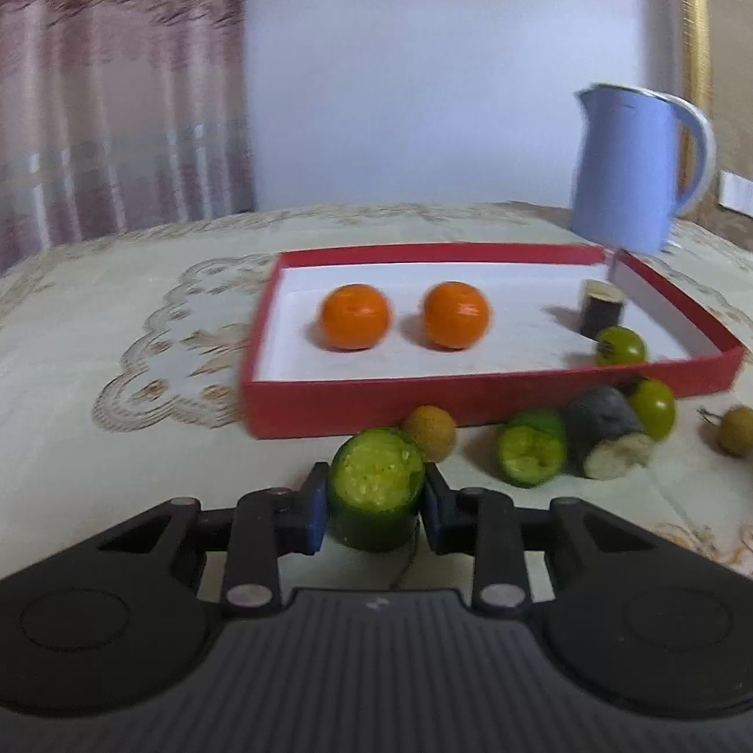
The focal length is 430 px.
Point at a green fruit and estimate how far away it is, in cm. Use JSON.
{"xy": [621, 346], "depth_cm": 22.6}
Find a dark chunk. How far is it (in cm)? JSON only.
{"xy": [610, 432], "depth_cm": 16.4}
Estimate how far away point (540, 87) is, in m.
0.906
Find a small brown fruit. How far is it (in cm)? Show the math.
Location: (431, 426)
Endpoints: (417, 409), (450, 455)
Apparent size = √((450 - 417)² + (455 - 409)²) = 57 px
Actual size ≈ 2.5 cm
Distance = focal length × actual size / apparent size = 430 × 2.5 / 57 = 18.9 cm
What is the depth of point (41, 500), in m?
0.159
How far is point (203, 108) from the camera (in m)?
1.035
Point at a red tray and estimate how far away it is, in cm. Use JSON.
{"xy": [447, 399], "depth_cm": 19.7}
